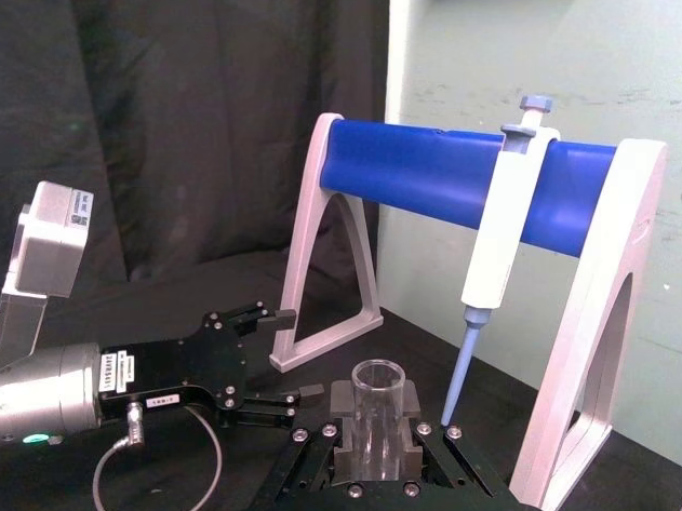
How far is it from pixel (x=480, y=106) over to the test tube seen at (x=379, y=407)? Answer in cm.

Around 72.6cm

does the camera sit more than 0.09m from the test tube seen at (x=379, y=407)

Yes

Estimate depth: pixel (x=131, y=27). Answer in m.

Around 0.589m

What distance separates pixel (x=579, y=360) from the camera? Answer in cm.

Around 26.0cm

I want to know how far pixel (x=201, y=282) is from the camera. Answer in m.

Around 0.713m

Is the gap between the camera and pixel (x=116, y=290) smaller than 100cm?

Yes

